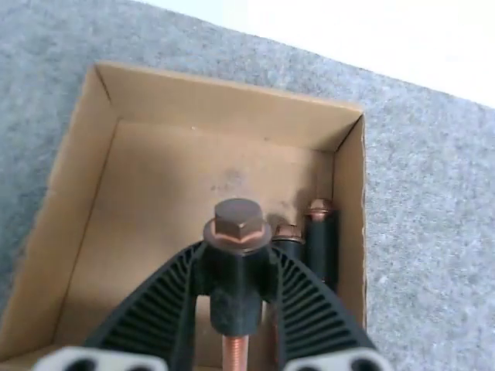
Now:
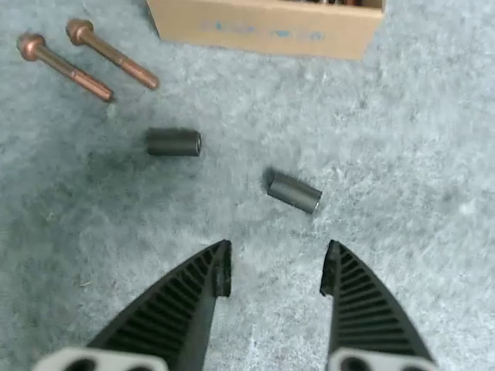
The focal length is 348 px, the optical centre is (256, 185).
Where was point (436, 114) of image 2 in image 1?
out of view
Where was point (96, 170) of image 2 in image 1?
out of view
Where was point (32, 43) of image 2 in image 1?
out of view
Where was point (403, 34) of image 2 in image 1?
[388, 339]
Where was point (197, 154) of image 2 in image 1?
out of view
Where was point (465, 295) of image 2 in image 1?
out of view
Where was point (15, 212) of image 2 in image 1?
out of view
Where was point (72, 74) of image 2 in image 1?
out of view
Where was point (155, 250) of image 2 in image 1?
out of view
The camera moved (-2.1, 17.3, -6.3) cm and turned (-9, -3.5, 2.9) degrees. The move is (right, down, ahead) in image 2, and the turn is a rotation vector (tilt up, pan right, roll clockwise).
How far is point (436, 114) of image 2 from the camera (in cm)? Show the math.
Same point in image 1: out of view, so can't triangulate
Estimated depth ≈ 26.3 cm
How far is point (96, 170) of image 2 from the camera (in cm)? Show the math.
Same point in image 1: out of view, so can't triangulate
Estimated depth ≈ 24.3 cm
